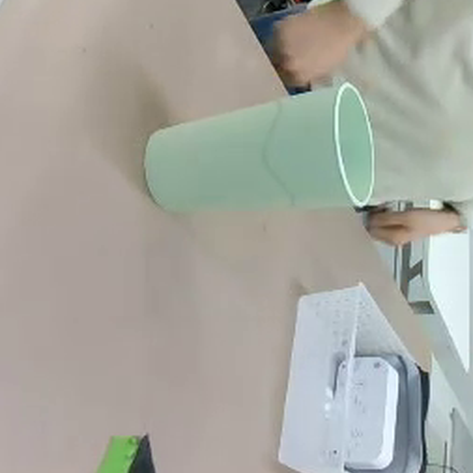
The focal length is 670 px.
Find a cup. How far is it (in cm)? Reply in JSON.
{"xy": [260, 161], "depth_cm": 45.7}
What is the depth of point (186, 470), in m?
0.522
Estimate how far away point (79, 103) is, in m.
0.435
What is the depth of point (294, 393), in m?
0.712
